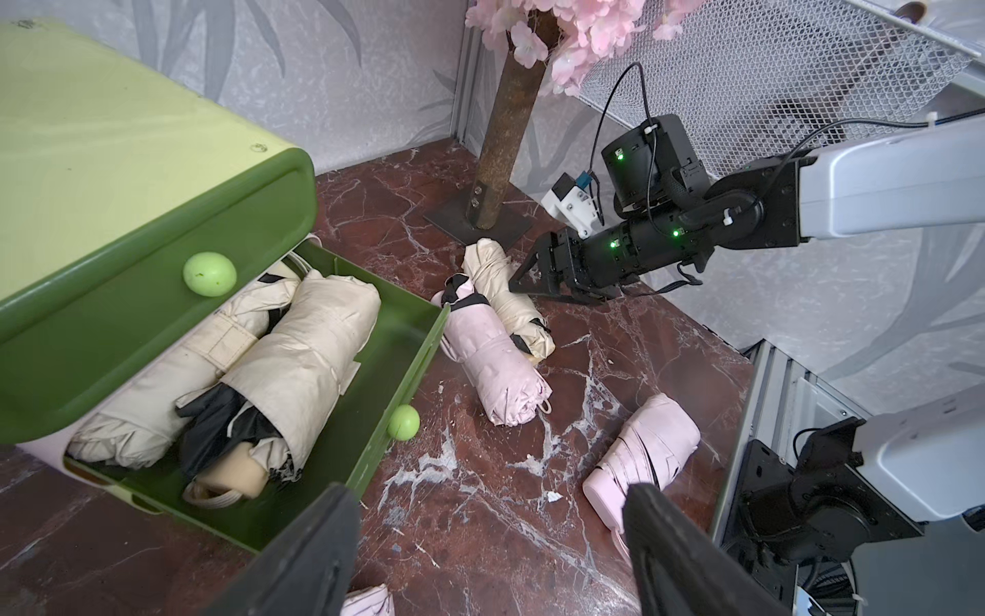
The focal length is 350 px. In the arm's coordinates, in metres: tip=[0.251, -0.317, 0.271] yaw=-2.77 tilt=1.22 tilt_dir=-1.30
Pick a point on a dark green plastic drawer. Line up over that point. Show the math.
Dark green plastic drawer: pixel (395, 358)
Where the gripper would land: (412, 595)
Offset right in the picture ~ -0.045 m
Offset up in the picture ~ 0.152 m
Picture right, in the arm's axes = (cos(yaw), sin(yaw)) = (cos(-2.77), sin(-2.77)) = (-0.932, -0.363)
Picture up, in the arm's axes = (-sin(yaw), cos(yaw)) = (0.363, -0.932)
Move = offset right * picture right + offset up * picture up = -0.045 * (-0.932, -0.363) + 0.152 * (0.363, -0.932) = (0.097, -0.125) m
Target = tip + move = (0.251, -0.317) + (0.097, -0.125) = (0.348, -0.442) m
Distance to move = sqrt(0.097**2 + (-0.125)**2) = 0.158 m
Lined up already (within 0.02 m)? 0.158 >= 0.02, so no
